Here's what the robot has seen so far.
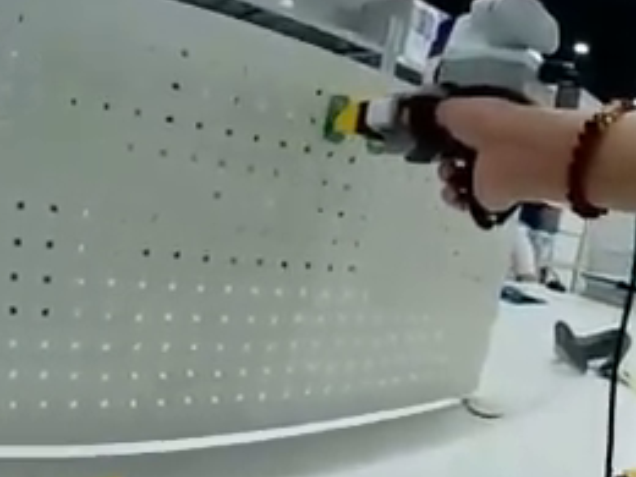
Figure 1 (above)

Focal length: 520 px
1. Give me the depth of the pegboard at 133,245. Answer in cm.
38.0
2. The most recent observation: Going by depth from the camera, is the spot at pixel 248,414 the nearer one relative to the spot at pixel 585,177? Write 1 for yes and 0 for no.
0
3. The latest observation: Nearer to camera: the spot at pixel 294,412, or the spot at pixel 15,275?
spot at pixel 15,275
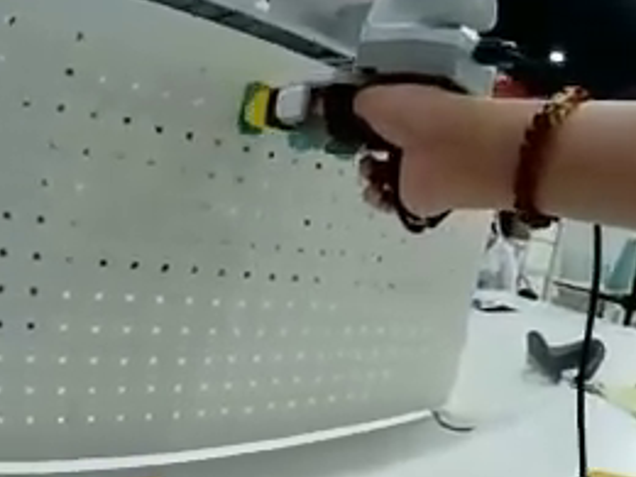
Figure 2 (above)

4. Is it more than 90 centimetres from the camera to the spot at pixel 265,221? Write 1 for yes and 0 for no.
0
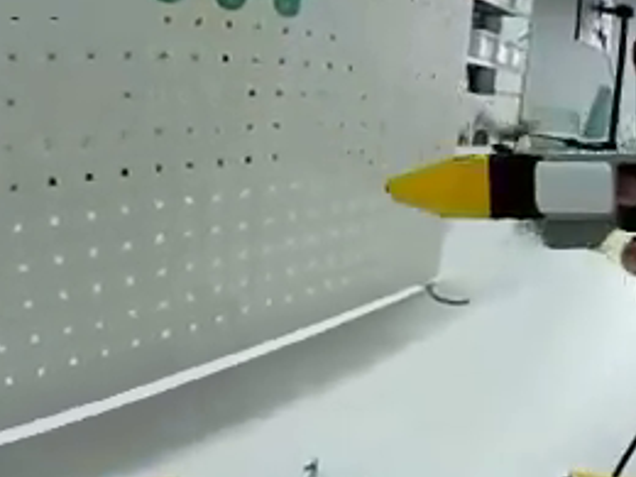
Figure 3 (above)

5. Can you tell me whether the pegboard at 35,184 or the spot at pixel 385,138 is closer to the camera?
pegboard at 35,184
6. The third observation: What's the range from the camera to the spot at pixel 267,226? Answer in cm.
42.9
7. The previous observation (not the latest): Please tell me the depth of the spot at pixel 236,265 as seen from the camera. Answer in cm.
43.1
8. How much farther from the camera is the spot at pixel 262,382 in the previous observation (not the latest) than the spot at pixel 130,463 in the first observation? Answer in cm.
8.4
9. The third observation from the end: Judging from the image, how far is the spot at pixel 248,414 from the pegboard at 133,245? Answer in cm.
20.0
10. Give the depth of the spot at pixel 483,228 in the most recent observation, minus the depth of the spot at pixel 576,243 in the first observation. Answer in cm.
-375.0
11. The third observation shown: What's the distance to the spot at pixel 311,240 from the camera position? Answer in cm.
46.9
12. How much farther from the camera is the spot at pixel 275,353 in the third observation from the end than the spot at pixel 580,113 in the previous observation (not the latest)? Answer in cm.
28.0
